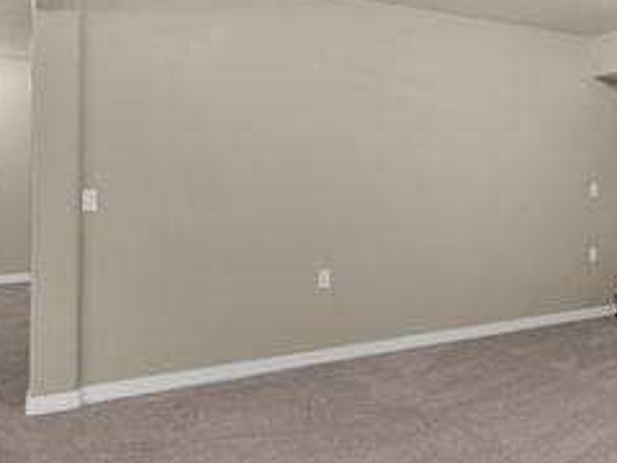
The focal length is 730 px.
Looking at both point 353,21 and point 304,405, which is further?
point 353,21

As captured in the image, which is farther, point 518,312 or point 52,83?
point 518,312

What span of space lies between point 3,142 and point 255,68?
5.25 m

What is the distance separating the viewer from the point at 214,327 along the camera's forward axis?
15.6 feet

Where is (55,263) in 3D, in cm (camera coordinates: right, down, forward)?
(-128, 15, 437)

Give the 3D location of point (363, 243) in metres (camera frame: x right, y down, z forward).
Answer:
(0.41, 0.07, 5.12)

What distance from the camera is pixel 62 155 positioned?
4.33 meters

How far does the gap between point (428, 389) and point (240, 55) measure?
234 centimetres

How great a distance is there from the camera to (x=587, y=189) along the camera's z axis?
19.4 ft

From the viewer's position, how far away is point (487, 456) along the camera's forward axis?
3.31 metres

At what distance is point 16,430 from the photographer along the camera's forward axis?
163 inches

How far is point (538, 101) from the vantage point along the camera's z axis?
18.6 ft

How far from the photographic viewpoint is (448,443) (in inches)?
138

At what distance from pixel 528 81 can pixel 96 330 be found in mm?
3522

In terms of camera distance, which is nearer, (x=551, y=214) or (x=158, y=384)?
(x=158, y=384)

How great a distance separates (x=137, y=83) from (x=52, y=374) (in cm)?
164

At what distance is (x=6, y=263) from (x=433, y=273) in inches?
225

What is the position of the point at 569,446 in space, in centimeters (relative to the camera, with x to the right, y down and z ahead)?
(122, 100, 335)

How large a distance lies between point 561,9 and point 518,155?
4.02 ft

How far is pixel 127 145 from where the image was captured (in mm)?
4509

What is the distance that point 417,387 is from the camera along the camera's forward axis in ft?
14.4
